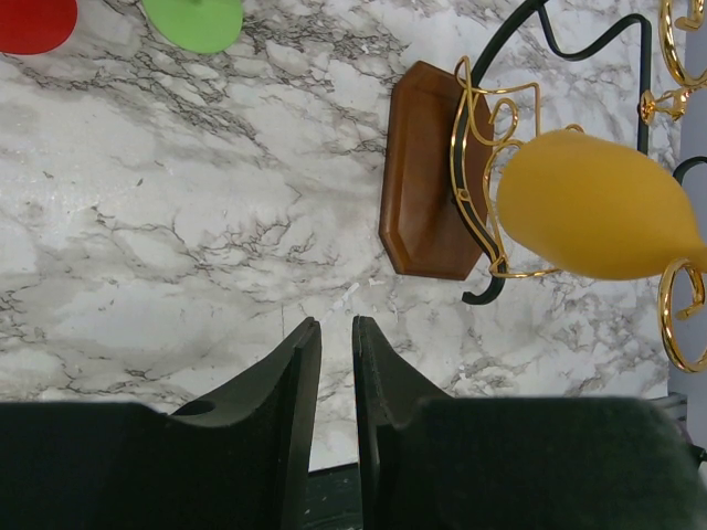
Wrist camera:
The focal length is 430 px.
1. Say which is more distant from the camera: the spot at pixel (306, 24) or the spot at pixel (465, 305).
The spot at pixel (465, 305).
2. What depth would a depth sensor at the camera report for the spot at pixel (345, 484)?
About 0.414 metres.
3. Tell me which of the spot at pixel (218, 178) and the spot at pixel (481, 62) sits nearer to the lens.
The spot at pixel (218, 178).
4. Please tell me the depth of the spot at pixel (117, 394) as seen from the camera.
About 0.312 metres.
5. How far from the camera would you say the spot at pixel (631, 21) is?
About 0.296 metres.
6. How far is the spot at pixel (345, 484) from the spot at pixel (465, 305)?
About 0.226 metres.
